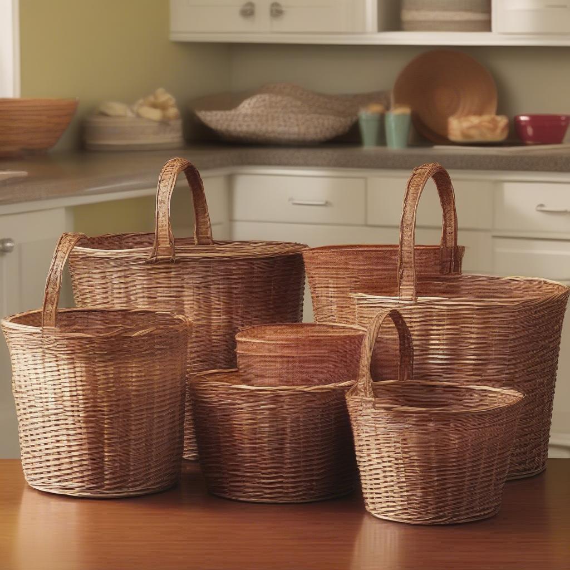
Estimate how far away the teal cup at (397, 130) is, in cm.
589.6
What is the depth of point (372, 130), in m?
6.155
